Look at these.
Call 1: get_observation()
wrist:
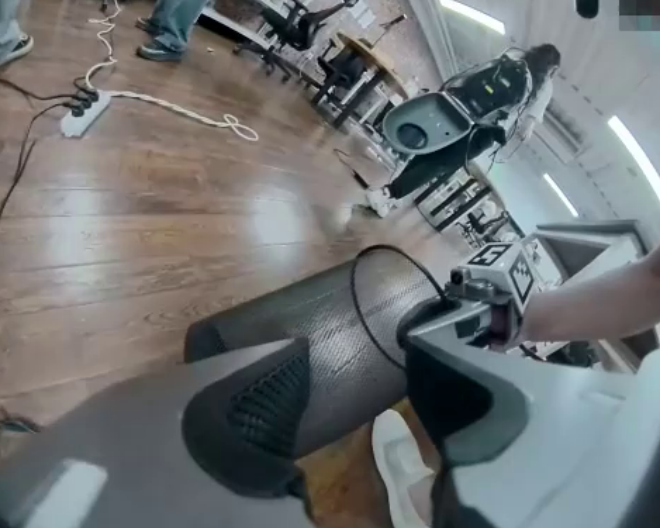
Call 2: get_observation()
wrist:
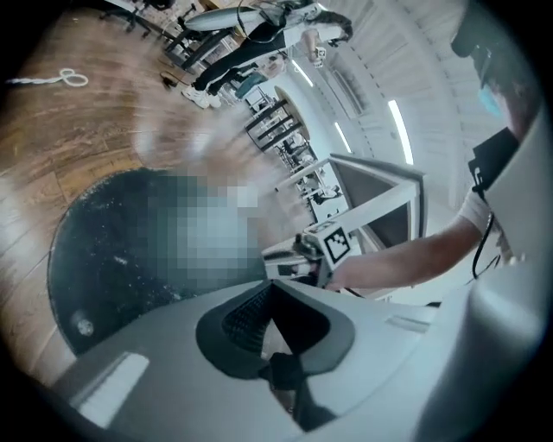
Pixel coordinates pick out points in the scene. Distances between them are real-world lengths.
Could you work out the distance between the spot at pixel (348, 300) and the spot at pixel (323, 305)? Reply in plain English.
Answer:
They're about 0.016 m apart.
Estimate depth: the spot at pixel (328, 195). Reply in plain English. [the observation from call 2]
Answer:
Approximately 3.193 m.
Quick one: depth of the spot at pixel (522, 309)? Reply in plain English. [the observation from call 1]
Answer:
Somewhere near 0.184 m.
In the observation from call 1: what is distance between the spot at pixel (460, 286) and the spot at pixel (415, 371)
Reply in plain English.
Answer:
Around 0.201 m.
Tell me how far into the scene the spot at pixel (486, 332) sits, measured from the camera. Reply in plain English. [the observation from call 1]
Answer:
It's 0.204 m away.
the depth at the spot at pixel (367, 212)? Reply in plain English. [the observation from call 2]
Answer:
0.360 m from the camera.
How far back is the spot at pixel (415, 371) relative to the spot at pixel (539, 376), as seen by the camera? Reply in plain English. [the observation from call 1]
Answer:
That's about 0.046 m.
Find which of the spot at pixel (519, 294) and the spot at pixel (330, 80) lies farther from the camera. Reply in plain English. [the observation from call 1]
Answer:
The spot at pixel (330, 80) sits farther back.
